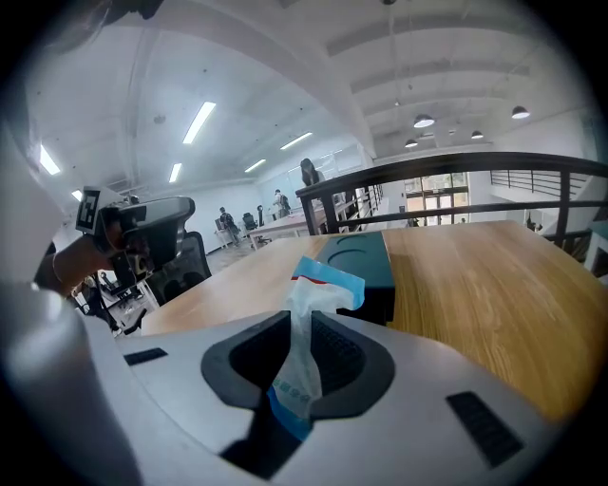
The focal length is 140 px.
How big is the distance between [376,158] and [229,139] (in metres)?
6.642

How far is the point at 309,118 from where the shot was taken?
405.8 cm

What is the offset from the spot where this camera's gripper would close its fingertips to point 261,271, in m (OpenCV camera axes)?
(-0.139, 0.058, 0.401)

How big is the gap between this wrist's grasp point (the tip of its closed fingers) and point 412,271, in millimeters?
312

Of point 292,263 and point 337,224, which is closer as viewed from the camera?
point 292,263

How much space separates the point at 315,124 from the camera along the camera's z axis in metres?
4.442

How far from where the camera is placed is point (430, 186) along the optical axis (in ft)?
19.091

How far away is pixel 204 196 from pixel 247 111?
420.3cm

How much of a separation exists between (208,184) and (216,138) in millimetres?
2617

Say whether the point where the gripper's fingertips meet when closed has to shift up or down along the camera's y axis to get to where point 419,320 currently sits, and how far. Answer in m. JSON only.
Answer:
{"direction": "down", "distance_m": 0.069}

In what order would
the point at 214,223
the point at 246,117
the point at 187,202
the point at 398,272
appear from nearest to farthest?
the point at 187,202 < the point at 398,272 < the point at 246,117 < the point at 214,223

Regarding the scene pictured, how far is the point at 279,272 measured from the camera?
0.467 metres

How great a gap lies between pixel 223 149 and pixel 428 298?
657.3cm

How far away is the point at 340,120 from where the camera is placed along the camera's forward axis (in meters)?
2.126

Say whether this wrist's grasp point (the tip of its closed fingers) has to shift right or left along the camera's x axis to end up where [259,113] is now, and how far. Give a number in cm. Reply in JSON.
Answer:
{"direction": "left", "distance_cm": 123.6}

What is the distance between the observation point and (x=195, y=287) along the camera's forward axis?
50.9cm

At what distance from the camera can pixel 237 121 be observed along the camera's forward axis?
3.386 metres

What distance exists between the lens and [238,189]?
6915 mm

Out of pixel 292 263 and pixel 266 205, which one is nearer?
pixel 292 263

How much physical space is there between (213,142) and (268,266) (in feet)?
18.544

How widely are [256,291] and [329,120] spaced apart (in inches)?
238.80

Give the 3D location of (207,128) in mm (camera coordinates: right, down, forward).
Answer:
(-2745, -3293, 3090)

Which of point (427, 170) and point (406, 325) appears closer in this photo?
point (406, 325)

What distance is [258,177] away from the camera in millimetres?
7089

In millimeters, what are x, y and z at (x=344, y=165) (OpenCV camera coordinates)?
(1772, -3182, 5486)

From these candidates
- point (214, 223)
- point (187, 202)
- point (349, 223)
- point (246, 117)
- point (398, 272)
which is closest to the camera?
point (187, 202)

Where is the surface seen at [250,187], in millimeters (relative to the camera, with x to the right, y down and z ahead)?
(-2814, -2954, 7331)
